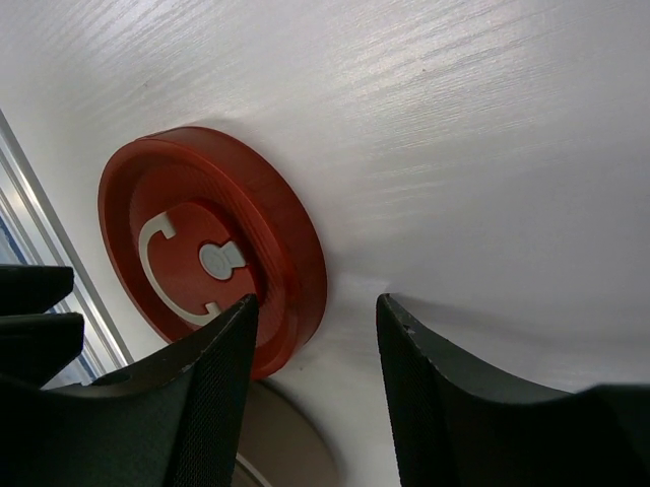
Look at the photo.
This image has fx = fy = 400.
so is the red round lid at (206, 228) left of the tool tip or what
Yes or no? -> Yes.
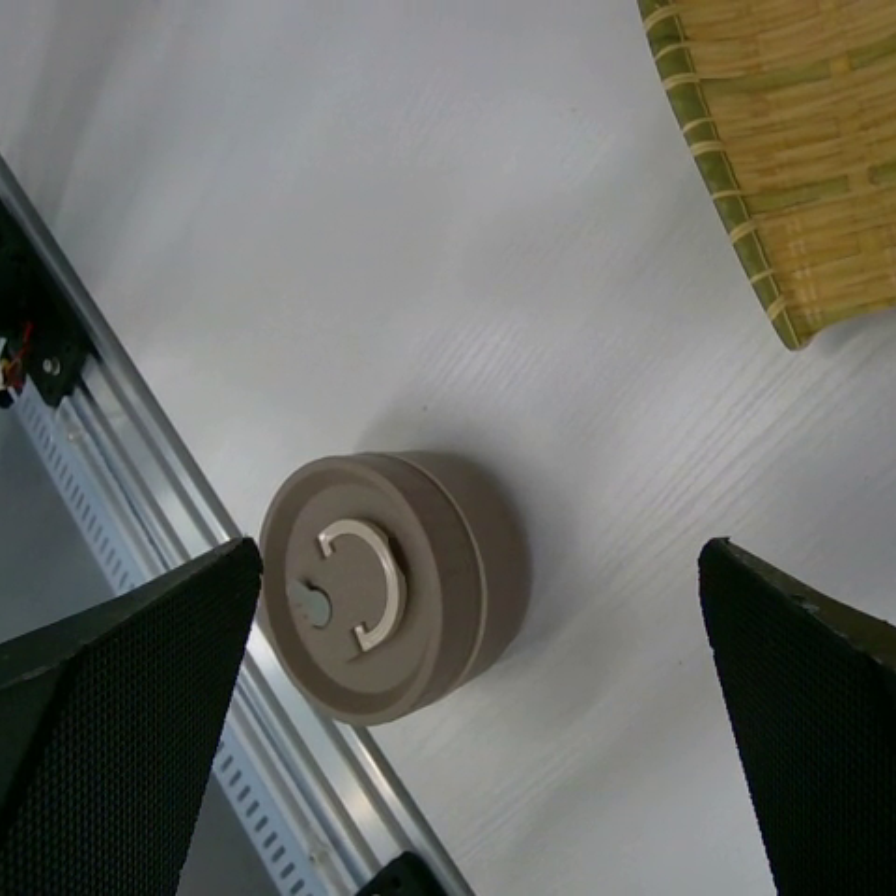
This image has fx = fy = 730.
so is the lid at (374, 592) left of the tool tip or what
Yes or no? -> Yes.
